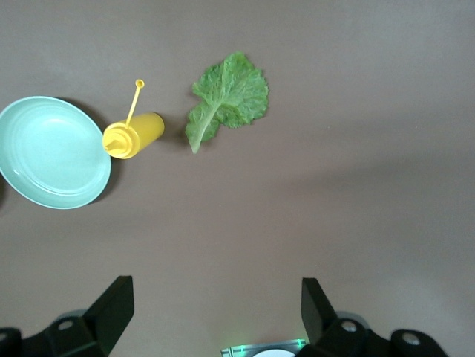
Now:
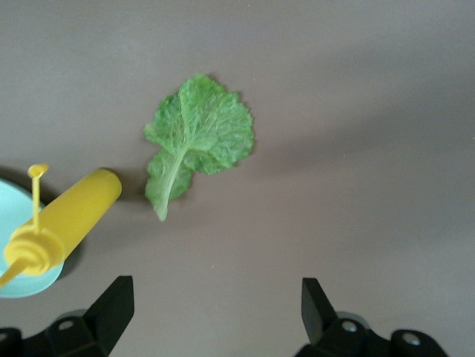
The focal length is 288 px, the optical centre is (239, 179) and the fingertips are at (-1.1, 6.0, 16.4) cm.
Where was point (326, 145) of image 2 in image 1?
[316, 118]
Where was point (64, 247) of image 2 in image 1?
[139, 143]
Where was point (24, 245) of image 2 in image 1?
[119, 132]
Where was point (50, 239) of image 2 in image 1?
[133, 133]
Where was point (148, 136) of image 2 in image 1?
[194, 90]
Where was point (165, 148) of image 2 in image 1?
[206, 100]
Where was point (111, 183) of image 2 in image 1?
[159, 122]
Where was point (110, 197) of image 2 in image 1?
[155, 132]
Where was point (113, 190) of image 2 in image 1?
[159, 128]
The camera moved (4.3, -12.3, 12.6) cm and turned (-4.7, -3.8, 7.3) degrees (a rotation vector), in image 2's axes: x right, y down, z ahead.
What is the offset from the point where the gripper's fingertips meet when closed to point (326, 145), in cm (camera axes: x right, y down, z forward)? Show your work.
In image 1: (316, 118)
Lens distortion: small
Without the rotation = (316, 118) rotated by (4.7, 3.8, -7.3) degrees = (328, 80)
Parallax in y = 80 - 145 = -65 px
Pixels from centre = 80 - 179 = -99 px
Depth = (focal length · move down - pixels from centre · move ahead) / parallax = (288 · (-12.3) - (-99) · 12.6) / (-65) = (-3542.4 - (-1247.4)) / (-65) = -2295 / (-65) = 35.3 cm
Right of the camera = (x - centre x) · depth / focal length = (326 - 239) · 35.3 / 288 = 10.7 cm
Down from the camera = (y - centre y) · depth / focal length = (145 - 179) · 35.3 / 288 = -4.2 cm
Offset = (right, down, depth) - fingertips = (10.7, -4.2, 35.3) - (-1.1, 6.0, 16.4) = (11.8, -10.2, 18.9) cm
Would closing now pinch that exact spot? no
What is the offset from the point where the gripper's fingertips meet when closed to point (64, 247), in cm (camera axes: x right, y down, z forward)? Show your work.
In image 1: (139, 143)
Lens distortion: small
Without the rotation = (139, 143) rotated by (4.7, 3.8, -7.3) degrees = (154, 132)
Parallax in y = 132 - 247 = -115 px
Pixels from centre = 132 - 179 = -47 px
Depth = (focal length · move down - pixels from centre · move ahead) / parallax = (288 · (-12.3) - (-47) · 12.6) / (-115) = (-3542.4 - (-592.2)) / (-115) = -2950.2 / (-115) = 25.7 cm
Right of the camera = (x - centre x) · depth / focal length = (64 - 239) · 25.7 / 288 = -15.6 cm
Down from the camera = (y - centre y) · depth / focal length = (247 - 179) · 25.7 / 288 = 6.1 cm
Offset = (right, down, depth) - fingertips = (-15.6, 6.1, 25.7) - (-1.1, 6.0, 16.4) = (-14.5, 0.1, 9.3) cm
Would closing now pinch that exact spot? no
